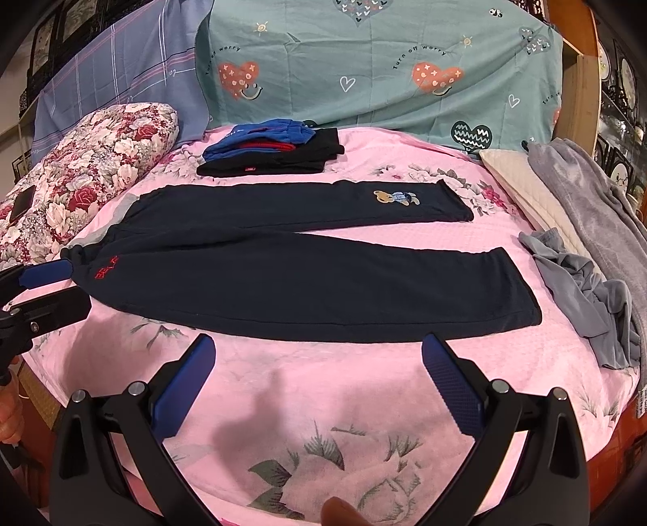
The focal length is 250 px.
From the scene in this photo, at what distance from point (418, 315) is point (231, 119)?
81.8 centimetres

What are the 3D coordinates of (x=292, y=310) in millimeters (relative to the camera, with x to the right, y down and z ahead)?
(-24, 42, 217)

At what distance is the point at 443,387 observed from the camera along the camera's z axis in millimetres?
84

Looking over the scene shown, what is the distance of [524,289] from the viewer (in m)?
0.22

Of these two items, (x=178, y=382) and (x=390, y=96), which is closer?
(x=178, y=382)

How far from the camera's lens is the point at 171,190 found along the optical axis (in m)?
0.41

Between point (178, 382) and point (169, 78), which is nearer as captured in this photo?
point (178, 382)

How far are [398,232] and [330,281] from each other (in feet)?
0.50

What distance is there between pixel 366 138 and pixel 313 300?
1.734ft

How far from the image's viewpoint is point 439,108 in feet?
1.87

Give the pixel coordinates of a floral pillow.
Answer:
(89, 170)

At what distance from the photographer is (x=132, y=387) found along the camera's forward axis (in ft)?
0.20

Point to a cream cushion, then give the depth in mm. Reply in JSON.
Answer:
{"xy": [522, 190], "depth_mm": 418}

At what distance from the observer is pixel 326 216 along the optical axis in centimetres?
35.1

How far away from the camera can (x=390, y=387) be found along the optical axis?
161 mm

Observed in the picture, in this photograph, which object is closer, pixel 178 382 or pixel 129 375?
pixel 178 382

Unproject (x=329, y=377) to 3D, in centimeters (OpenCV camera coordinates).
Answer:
(0.7, 8.4, 16.9)

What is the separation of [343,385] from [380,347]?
0.05m

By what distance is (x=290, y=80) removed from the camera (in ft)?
1.88
